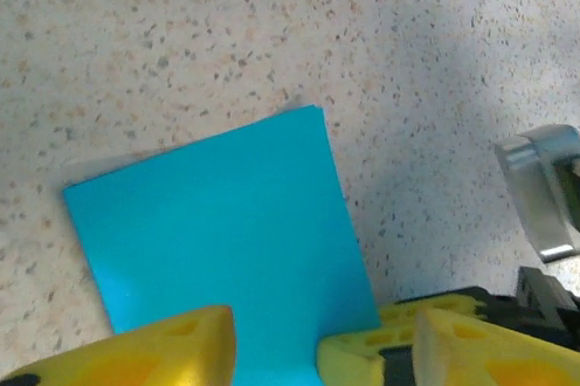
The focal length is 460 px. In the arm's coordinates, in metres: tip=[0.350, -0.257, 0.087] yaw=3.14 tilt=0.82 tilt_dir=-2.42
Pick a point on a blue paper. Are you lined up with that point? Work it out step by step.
Blue paper: at (232, 218)
Spot straight below the gripper: (185, 271)
Gap right in the picture ≈ 0.017 m
Gap up in the picture ≈ 0.017 m
Picture right, in the arm's axes = (cos(yaw), sin(yaw)) = (cos(3.14), sin(3.14)) = (-1.000, 0.002)
Picture up, in the arm's axes = (-sin(yaw), cos(yaw)) = (-0.002, -1.000)
Move = gap right · picture right + gap up · picture up = 0.017 · (-1.000, 0.002) + 0.017 · (-0.002, -1.000) = (-0.017, -0.017) m
New position = tip + move = (0.350, -0.257) + (-0.017, -0.017) = (0.333, -0.274) m
Length of the move = √((-0.017)² + (-0.017)²) = 0.024 m
Lined up (within 0.02 m)? 0.024 ≥ 0.02, so no
